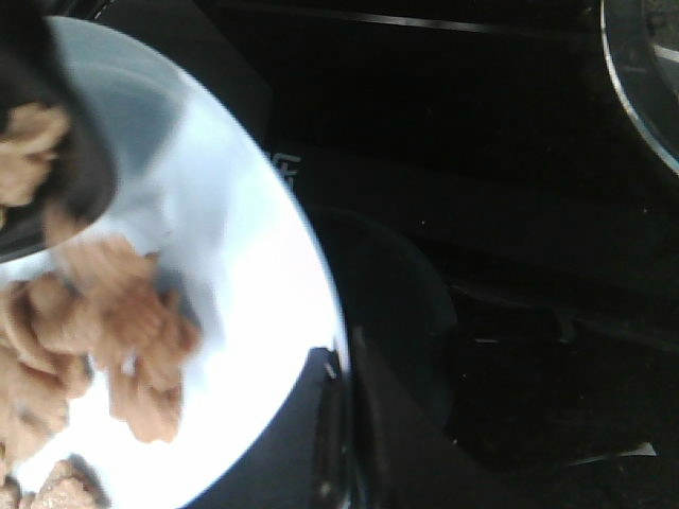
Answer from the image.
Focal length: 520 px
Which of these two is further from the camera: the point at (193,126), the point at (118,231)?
I'd go with the point at (118,231).
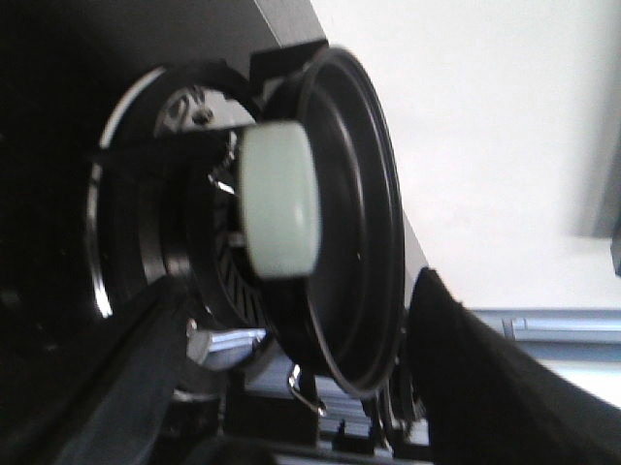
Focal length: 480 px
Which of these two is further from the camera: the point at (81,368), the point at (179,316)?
I'd go with the point at (179,316).
